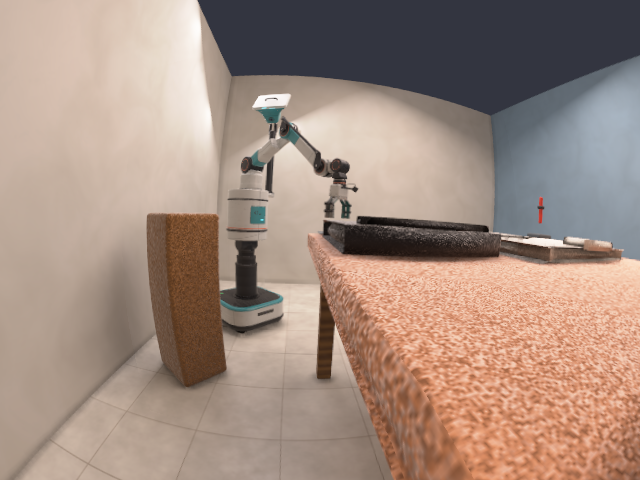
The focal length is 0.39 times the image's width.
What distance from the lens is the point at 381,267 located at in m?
0.437

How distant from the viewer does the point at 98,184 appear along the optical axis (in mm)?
814

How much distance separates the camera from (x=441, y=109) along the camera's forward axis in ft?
9.358

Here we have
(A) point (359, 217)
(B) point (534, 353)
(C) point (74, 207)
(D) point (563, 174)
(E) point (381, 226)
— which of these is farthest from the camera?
(D) point (563, 174)

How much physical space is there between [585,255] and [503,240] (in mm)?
377

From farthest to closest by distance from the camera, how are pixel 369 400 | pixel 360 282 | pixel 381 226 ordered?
pixel 381 226, pixel 360 282, pixel 369 400

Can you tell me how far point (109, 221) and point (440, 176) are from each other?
3.362m

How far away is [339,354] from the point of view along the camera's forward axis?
1.389 meters

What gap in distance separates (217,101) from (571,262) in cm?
303.4

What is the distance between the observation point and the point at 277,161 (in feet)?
9.005

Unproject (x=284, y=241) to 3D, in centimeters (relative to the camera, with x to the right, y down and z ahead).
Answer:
(-40.4, 1.7, 284.5)

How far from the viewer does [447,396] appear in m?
0.099

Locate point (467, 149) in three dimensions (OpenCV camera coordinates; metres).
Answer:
(2.058, -1.263, 2.942)

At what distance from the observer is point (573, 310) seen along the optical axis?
7.06 inches

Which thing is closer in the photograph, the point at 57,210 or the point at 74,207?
the point at 57,210

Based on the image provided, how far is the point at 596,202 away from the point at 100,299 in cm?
384.6

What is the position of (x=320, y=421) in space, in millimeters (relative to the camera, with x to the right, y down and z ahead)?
(2, 730, 831)

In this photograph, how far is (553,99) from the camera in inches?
66.87

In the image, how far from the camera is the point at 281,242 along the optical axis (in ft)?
9.327

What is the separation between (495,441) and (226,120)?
3209 mm

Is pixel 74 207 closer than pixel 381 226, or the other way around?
pixel 381 226

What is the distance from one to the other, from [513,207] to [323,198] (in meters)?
2.565

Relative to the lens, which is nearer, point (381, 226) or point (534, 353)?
point (534, 353)
